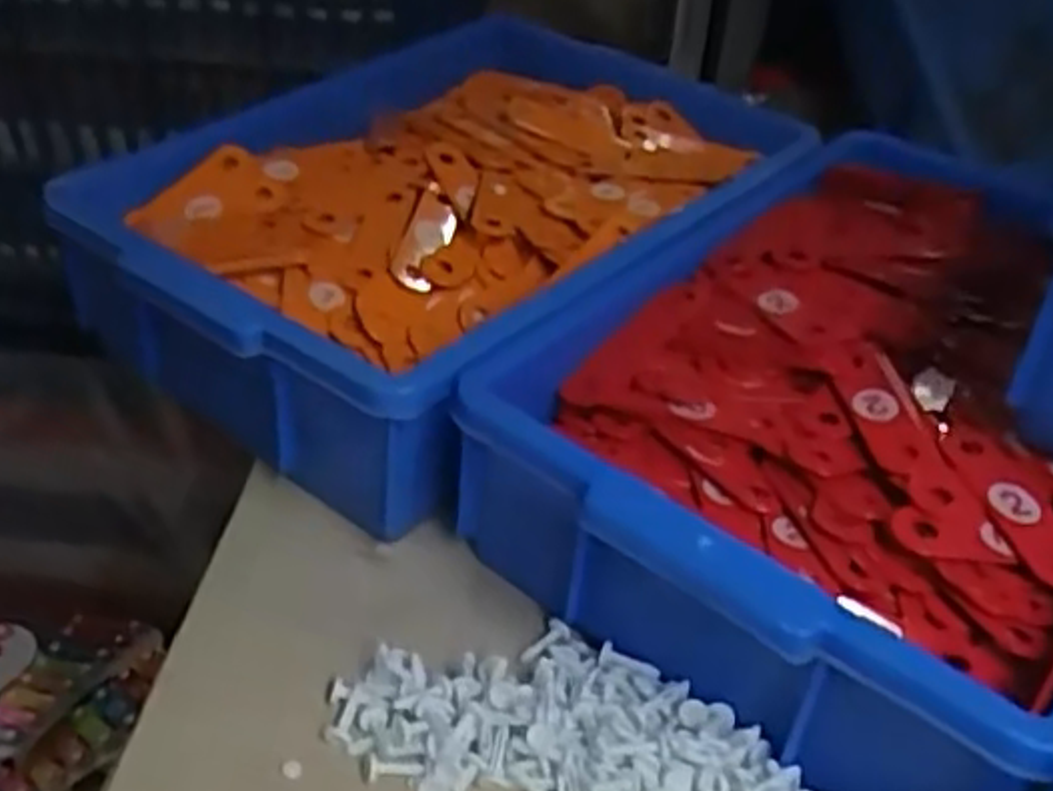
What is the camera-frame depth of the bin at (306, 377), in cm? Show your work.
Opposite edges: (46, 199), (817, 136)
Actual span across the view ≈ 42.7 cm
Span in pixels = √((817 - 46)² + (199 - 136)²) = 774 px
Focal length ≈ 1120 px
Depth = focal length × actual span / span in pixels = 1120 × 42.7 / 774 = 61.8 cm
